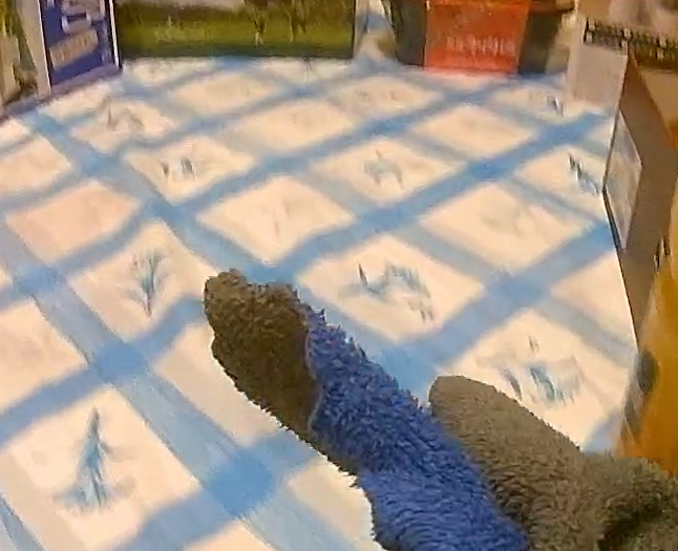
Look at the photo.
Quick check: how far is the spot at <288, 468> from the spot at <378, 147>? Use cm.
=> 35.0 centimetres
Estimate the camera's range to the spot at <288, 468>. Use cm.
=> 36.5 centimetres
How far away from the viewer does the spot at <378, 147> sit? Use cm.
=> 64.9 centimetres
In three-dimensional space, how far apart are the spot at <436, 97> and the spot at <143, 138>? Use cm.
=> 27.7 centimetres
Tell which is farther away: the spot at <657, 488> or the spot at <157, 218>.
=> the spot at <157, 218>
For my depth test, please say which of the spot at <143, 138> and the spot at <489, 296> is the farther object.
=> the spot at <143, 138>
